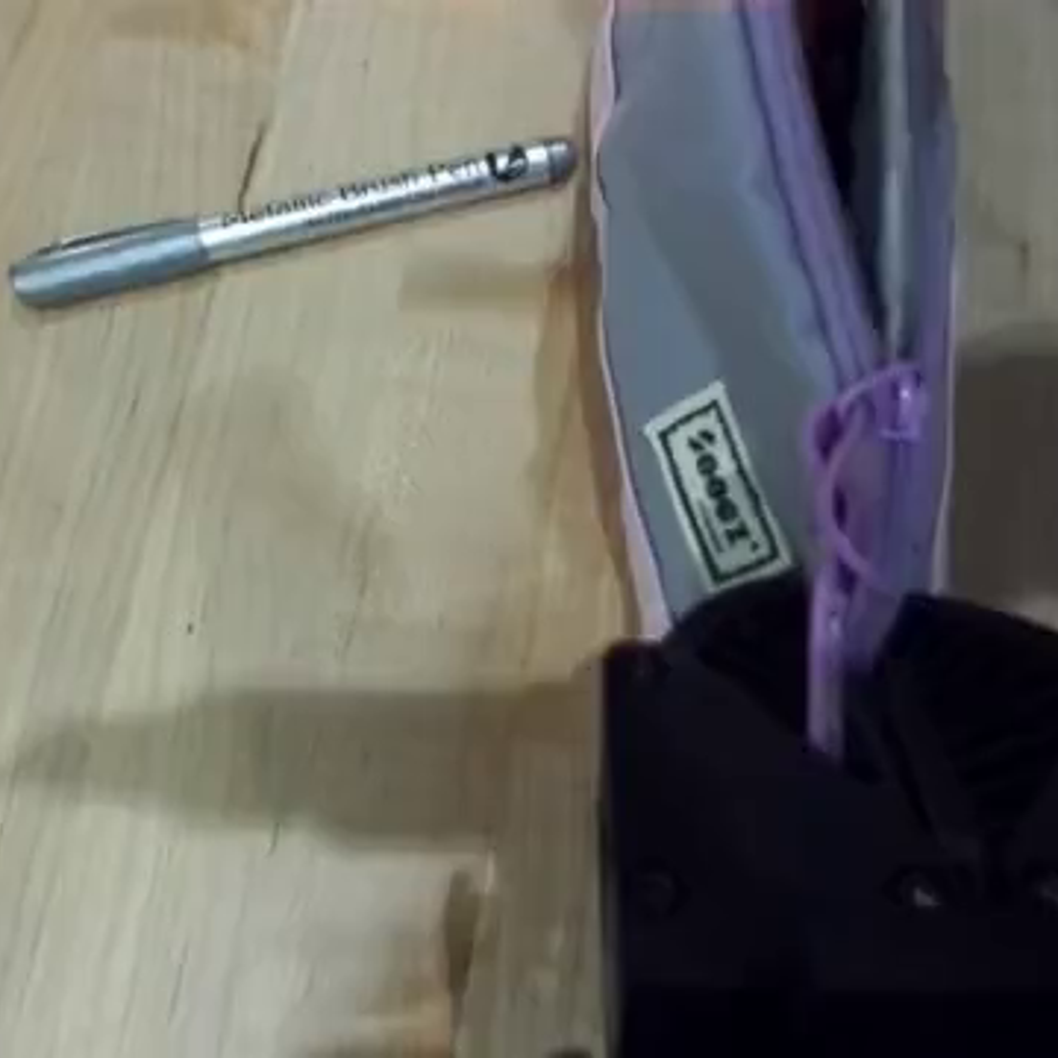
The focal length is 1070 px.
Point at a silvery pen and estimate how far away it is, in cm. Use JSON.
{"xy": [286, 218], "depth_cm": 26.9}
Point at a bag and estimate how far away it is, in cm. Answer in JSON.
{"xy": [753, 324], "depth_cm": 18.7}
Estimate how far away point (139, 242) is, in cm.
26.1
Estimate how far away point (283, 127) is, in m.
0.283
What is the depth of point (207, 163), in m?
0.278
